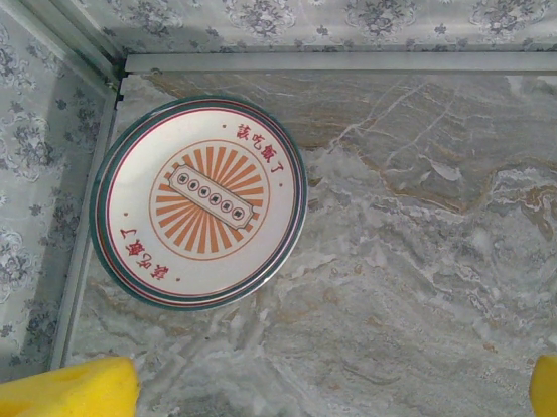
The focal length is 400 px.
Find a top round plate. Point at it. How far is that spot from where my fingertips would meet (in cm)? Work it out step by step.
Where the fingertips would meet: pixel (332, 378), depth: about 9.3 cm
Top round plate: pixel (199, 188), depth: about 35.7 cm
Ahead = object depth - fingertip depth = 35.7 - 9.3 = 26.4 cm
Right of the fingertips: about -11.6 cm
Down from the fingertips: about -7.2 cm
Straight-line distance = sqrt(ahead^2 + right^2 + down^2) = sqrt(26.4^2 + (-11.6)^2 + (-7.2)^2) = 29.7 cm
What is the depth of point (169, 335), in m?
0.354
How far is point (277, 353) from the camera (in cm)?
34.1
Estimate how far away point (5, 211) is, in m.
0.354
